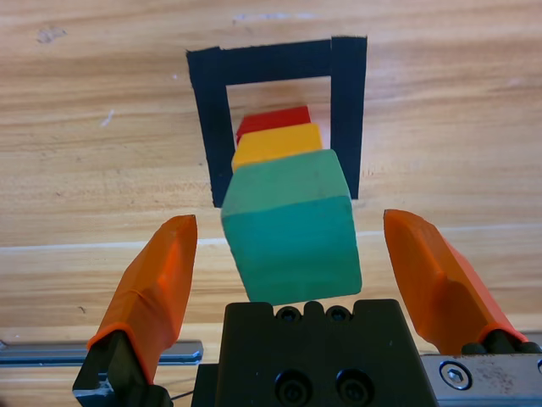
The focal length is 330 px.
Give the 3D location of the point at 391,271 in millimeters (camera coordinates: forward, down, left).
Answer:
(263, 52, -96)

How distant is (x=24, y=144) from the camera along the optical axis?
0.22 meters

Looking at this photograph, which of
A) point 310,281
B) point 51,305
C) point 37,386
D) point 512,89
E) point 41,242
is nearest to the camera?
point 310,281

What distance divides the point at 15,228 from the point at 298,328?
0.898 feet

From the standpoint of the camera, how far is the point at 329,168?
113 millimetres

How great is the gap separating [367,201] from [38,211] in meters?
0.24

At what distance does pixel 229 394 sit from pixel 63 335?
330 mm

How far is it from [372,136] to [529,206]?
0.414ft

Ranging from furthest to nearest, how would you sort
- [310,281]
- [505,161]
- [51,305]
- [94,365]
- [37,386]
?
[37,386]
[51,305]
[505,161]
[310,281]
[94,365]

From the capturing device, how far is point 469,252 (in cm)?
25.1

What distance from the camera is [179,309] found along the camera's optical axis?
11.1 cm

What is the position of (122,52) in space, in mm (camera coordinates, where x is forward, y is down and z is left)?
(192, -89, 86)

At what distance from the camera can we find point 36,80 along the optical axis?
201 mm

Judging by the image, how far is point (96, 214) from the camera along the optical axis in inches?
9.73

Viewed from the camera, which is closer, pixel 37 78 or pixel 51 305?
pixel 37 78

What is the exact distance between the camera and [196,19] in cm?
18.2

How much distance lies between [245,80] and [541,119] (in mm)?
182

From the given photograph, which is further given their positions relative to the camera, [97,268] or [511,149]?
[97,268]

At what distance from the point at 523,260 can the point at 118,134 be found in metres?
0.31

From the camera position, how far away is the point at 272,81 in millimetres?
197

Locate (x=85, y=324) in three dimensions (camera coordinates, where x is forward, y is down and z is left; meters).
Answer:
(0.306, 0.110, 0.171)

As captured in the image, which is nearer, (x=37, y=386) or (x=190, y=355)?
(x=190, y=355)

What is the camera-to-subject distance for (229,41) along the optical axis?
0.19 metres
